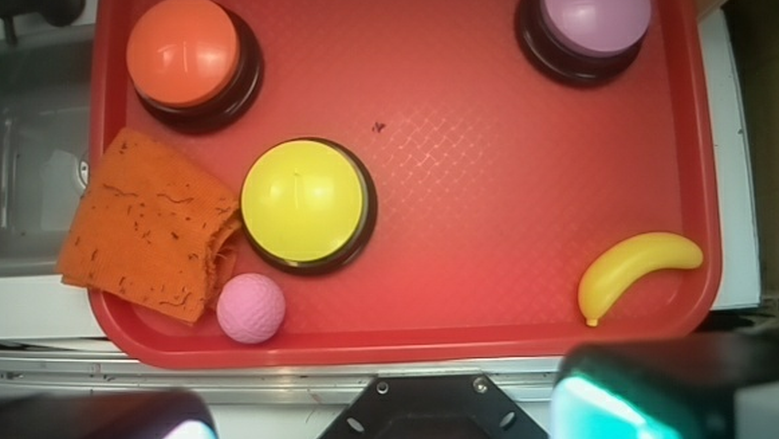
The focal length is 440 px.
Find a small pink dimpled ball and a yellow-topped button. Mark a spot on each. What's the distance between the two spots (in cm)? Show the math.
Small pink dimpled ball: pixel (252, 306), depth ≈ 25.2 cm
Yellow-topped button: pixel (309, 203), depth ≈ 25.1 cm
Offset in the image plane ≈ 6.7 cm
Depth offset = 25.2 - 25.1 = 0.1 cm
Straight-line distance = √(offset in the image plane² + depth offset²) = √(6.7² + 0.1²) = 6.7 cm
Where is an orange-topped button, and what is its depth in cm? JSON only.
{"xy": [188, 55], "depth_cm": 25.5}
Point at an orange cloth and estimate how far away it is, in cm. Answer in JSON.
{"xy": [146, 226], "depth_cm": 25.3}
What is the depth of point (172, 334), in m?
0.274
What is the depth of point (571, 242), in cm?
28.7
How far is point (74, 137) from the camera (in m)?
0.298
